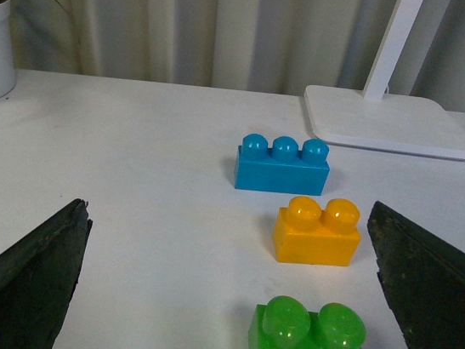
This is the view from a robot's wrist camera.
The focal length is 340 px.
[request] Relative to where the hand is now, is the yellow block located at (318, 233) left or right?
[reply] That's right.
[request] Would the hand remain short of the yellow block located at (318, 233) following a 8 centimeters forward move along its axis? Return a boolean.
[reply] True
